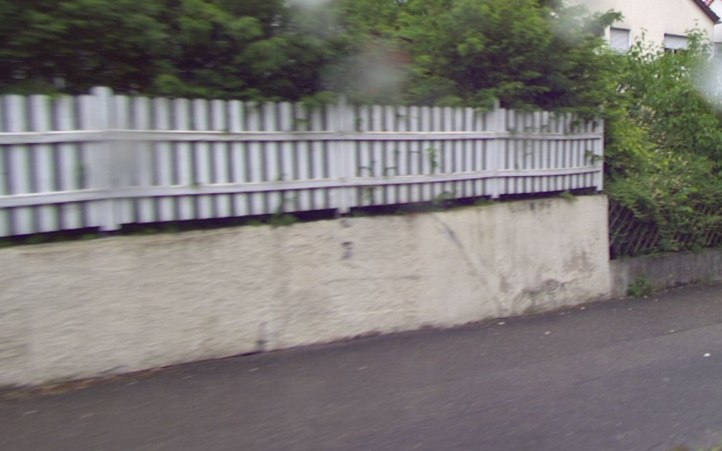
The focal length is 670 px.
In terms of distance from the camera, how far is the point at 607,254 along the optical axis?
25.6 ft

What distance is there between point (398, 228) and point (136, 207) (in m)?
2.16

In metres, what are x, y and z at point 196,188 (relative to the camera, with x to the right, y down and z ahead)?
(-1.18, -0.27, 5.16)

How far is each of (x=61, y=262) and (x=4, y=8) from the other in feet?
5.34

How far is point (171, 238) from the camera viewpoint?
199 inches

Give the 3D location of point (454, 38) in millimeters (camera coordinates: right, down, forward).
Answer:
(977, -1870, 6839)

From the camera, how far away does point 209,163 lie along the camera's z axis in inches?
205

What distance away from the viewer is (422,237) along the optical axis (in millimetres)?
6210

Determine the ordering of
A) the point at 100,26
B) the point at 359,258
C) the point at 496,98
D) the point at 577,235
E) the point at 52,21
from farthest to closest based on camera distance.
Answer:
the point at 577,235 > the point at 496,98 > the point at 359,258 > the point at 100,26 > the point at 52,21

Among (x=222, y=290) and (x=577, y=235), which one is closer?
(x=222, y=290)

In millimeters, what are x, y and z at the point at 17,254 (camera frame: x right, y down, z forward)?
(-2129, 169, 4594)

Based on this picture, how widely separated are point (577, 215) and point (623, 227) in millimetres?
1272

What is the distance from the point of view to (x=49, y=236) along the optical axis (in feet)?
15.9

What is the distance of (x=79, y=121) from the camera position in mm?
4848

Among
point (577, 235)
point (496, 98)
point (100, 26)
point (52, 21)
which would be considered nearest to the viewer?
point (52, 21)

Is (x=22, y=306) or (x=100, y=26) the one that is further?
(x=100, y=26)

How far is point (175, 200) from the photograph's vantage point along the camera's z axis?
5892 mm

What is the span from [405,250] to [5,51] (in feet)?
10.9

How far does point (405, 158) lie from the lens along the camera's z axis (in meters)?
6.11

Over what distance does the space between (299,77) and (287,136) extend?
26.1 inches

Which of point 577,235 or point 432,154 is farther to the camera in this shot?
point 577,235

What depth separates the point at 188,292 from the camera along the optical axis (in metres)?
5.15

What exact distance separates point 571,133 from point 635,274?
6.92 feet
